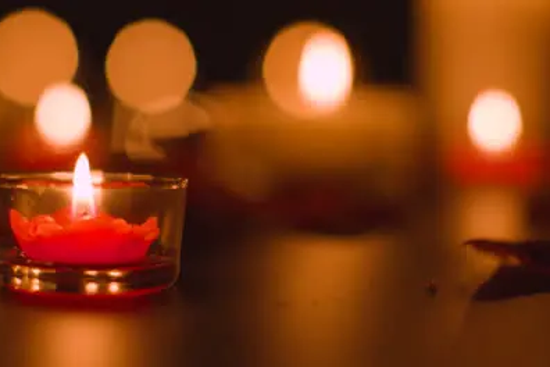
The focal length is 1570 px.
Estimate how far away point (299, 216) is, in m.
0.636
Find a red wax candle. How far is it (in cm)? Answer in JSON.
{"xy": [84, 230], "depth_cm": 42.3}
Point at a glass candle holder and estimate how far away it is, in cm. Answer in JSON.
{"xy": [88, 234], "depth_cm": 42.2}
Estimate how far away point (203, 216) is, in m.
0.647
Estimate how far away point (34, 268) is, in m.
0.424
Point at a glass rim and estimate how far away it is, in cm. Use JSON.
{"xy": [70, 177], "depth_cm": 47.6}
